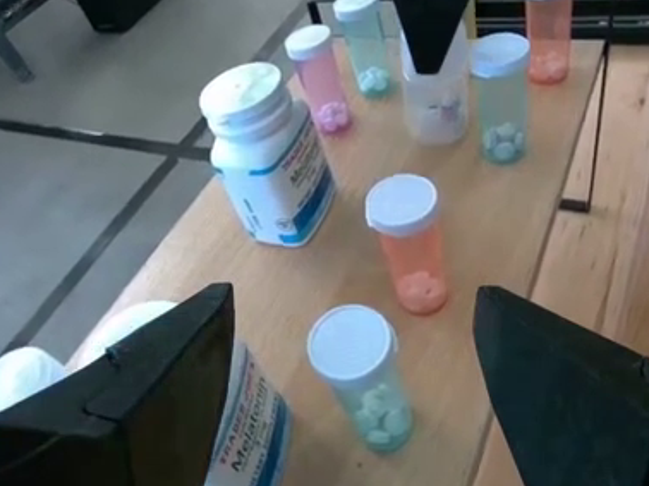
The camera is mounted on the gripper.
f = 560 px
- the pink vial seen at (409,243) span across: 2.3 centimetres
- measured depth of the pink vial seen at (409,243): 20.6 centimetres
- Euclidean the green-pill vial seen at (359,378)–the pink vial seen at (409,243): 6.1 centimetres
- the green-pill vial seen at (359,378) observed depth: 16.3 centimetres
